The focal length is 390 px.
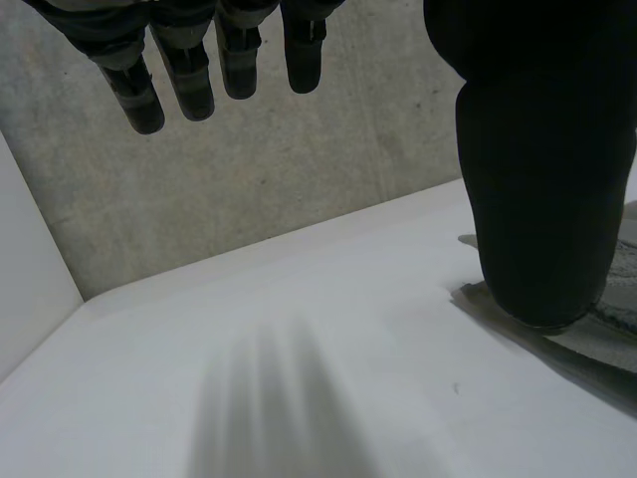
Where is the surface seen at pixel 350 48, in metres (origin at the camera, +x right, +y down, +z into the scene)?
(0.053, -0.331, 0.664)

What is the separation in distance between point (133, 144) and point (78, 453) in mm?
496

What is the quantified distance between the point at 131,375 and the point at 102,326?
19.3 centimetres

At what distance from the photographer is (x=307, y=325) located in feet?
1.172

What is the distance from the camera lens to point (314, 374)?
0.278m

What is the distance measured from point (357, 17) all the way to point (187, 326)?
0.563 meters

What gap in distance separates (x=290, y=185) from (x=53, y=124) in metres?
0.386

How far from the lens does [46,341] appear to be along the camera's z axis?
52.0 centimetres

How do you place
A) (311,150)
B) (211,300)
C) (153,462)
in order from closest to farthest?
(153,462)
(211,300)
(311,150)

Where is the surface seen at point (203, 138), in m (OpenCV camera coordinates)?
(-0.194, -0.173, 0.654)

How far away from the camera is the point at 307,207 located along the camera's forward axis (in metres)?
0.713

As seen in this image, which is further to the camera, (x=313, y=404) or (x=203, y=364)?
(x=203, y=364)

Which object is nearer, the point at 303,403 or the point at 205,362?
the point at 303,403

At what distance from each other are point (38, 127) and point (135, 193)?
0.170m

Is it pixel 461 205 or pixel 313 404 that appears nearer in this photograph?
pixel 313 404

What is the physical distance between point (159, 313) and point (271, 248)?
0.691 ft

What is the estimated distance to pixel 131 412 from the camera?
297mm

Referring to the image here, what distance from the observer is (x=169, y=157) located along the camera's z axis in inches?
25.64

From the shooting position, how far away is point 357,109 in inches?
27.14

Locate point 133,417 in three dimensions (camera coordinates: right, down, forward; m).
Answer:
(-0.139, 0.132, 0.291)

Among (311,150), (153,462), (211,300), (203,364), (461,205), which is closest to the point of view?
(153,462)

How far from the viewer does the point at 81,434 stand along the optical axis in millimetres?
289

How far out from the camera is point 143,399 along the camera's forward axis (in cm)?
30.9
